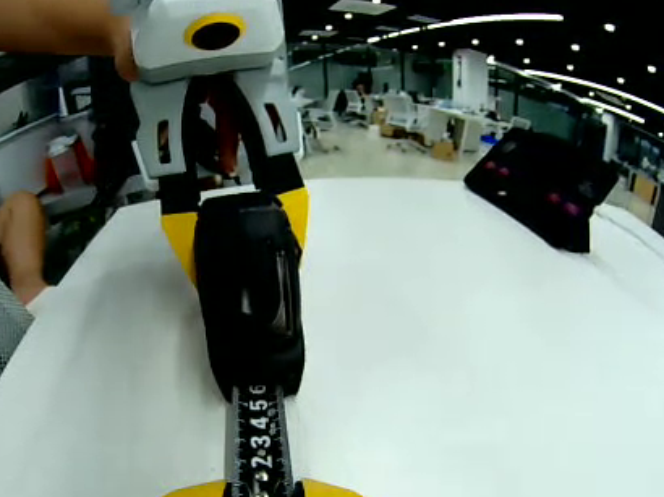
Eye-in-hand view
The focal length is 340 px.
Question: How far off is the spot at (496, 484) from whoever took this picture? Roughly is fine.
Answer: Approximately 0.11 m.

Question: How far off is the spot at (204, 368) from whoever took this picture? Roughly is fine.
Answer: Approximately 0.17 m.

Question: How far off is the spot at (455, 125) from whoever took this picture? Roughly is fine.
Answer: Approximately 3.93 m.

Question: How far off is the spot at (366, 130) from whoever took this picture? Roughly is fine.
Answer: Approximately 4.94 m.

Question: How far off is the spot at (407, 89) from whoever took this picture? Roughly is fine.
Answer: Approximately 5.34 m.

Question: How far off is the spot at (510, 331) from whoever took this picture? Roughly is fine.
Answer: Approximately 0.21 m.

